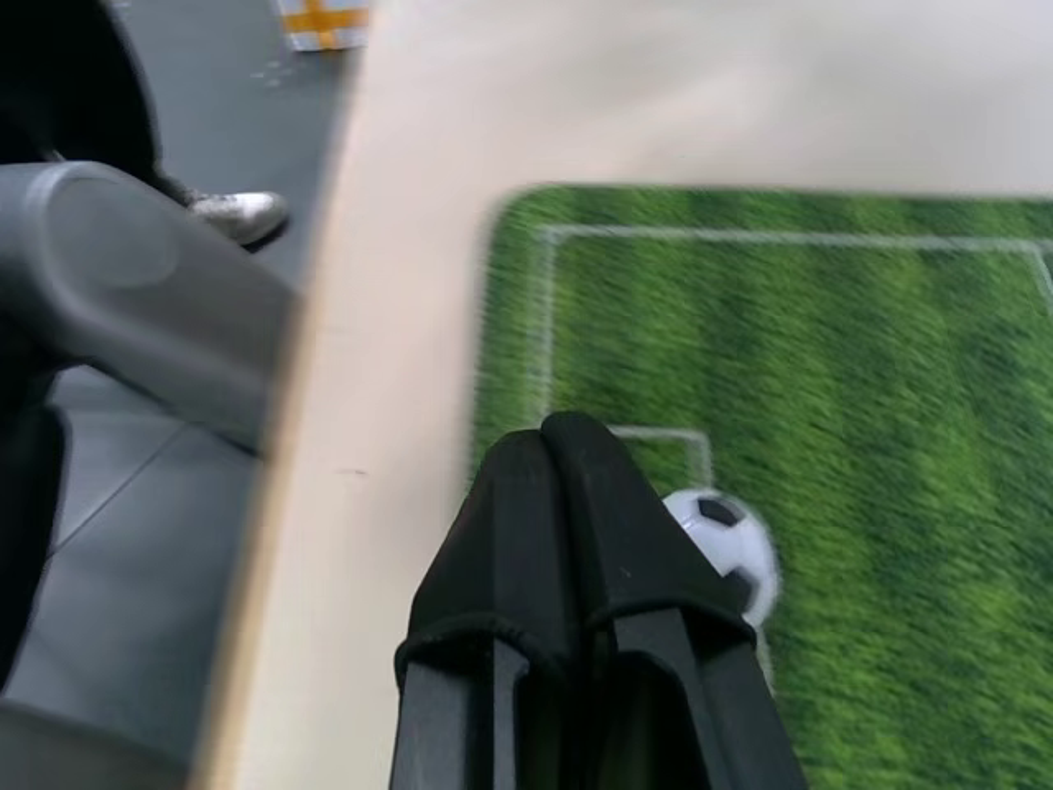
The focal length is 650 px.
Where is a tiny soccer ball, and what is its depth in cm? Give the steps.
Position in the image: (724, 550)
Opposite edges: (697, 489), (776, 602)
Size in the image = sqrt((776 - 697)^2 + (602 - 489)^2) = 138 px
True size: about 2.0 cm
Depth = focal length * true size / size in the image = 650 * 2.0 / 138 = 9.4 cm
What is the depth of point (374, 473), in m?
0.12
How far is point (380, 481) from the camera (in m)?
0.12
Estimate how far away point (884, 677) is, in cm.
10.4
